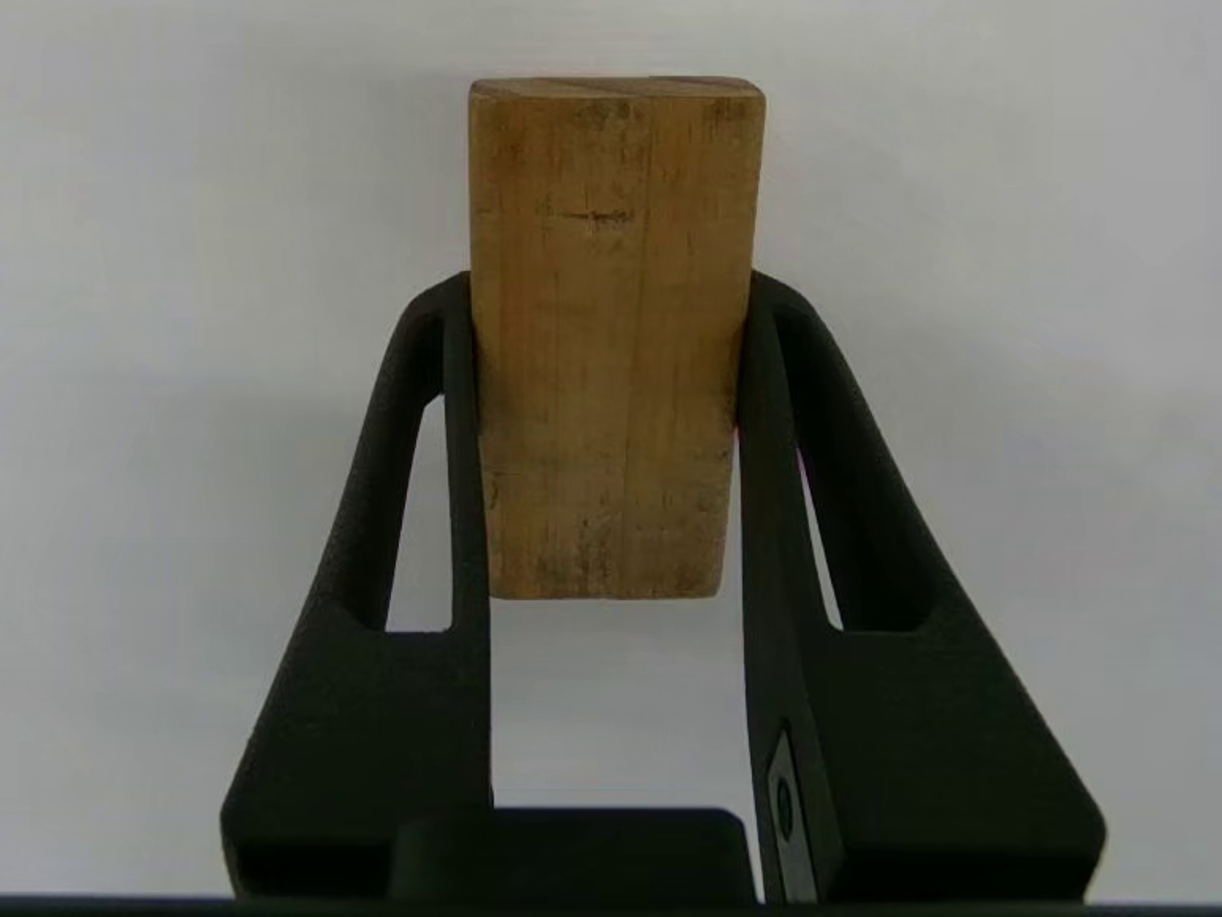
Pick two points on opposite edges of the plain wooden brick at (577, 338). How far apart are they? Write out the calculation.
Physical size ≈ 3.3 cm
Edge pixels: (474, 338), (741, 338)
Size in the image = 741 − 474 = 267 px
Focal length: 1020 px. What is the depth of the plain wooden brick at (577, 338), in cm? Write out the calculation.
Depth = focal length × physical size ÷ size in the image = 1020 × 3.3 ÷ 267 = 12.6 cm
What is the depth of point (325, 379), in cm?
18.2
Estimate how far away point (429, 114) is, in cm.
17.0
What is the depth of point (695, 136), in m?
0.12
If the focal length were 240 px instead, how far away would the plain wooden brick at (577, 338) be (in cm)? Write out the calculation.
Depth = focal length × physical size ÷ size in the image = 240 × 3.3 ÷ 267 = 3.0 cm
